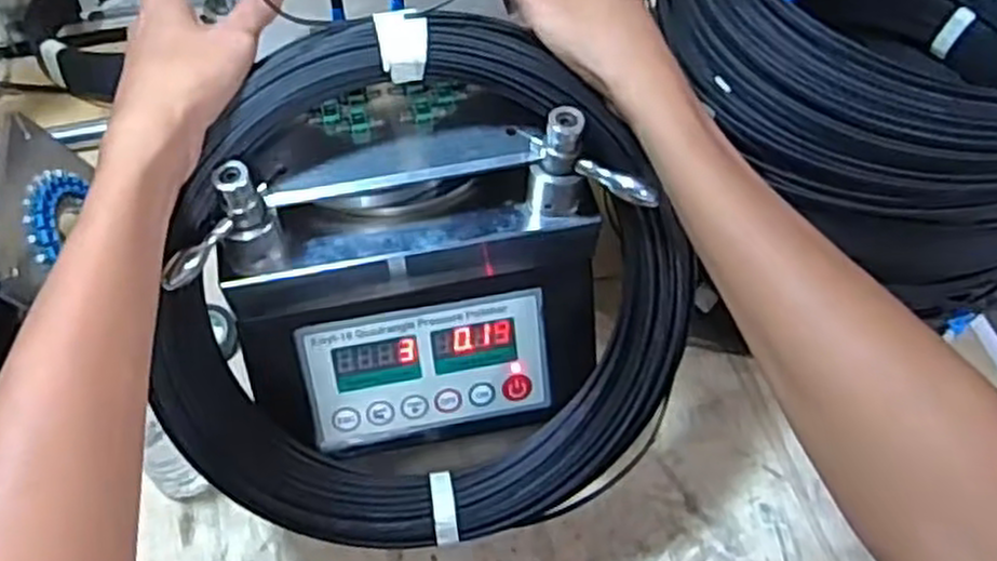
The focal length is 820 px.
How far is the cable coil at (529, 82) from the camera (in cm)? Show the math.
Opposite edges: (162, 293), (693, 293)
Physical size ≈ 30.5 cm
Size in the image = 693 - 162 = 531 px
Depth = focal length * physical size / size in the image = 820 * 30.5 / 531 = 47.1 cm
